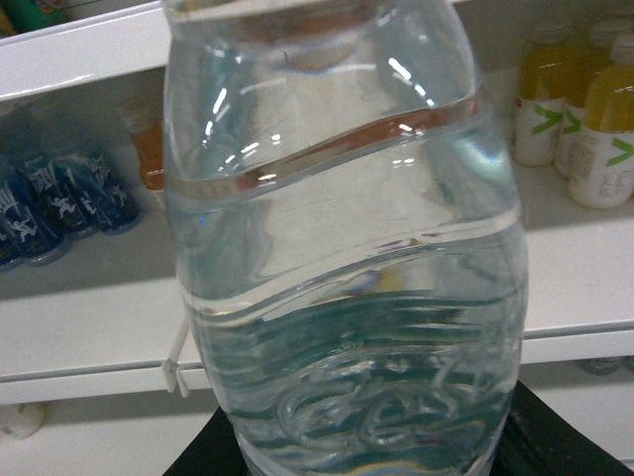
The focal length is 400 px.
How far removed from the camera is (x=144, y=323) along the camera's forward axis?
18.22 inches

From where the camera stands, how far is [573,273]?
400 millimetres

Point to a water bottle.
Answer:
(342,258)

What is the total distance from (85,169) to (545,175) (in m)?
0.655

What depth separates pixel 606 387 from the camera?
1.936 ft

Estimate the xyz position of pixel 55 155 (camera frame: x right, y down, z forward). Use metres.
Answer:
(-0.384, -0.131, 0.562)

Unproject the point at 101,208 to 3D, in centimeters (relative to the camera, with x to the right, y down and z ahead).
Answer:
(-35.0, -6.0, 61.8)

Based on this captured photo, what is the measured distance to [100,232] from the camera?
0.664 m

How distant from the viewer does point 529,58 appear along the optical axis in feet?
1.597

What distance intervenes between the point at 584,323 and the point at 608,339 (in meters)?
0.027

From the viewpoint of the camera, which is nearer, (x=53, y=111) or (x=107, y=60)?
(x=107, y=60)

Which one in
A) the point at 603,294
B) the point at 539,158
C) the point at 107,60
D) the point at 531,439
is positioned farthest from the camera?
the point at 539,158

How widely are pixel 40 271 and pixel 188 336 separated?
0.338m

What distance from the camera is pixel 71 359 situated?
0.440 metres

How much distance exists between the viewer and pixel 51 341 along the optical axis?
472 mm

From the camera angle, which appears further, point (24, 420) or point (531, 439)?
point (24, 420)

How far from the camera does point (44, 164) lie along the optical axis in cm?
58.6

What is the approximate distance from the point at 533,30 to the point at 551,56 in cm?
4.0
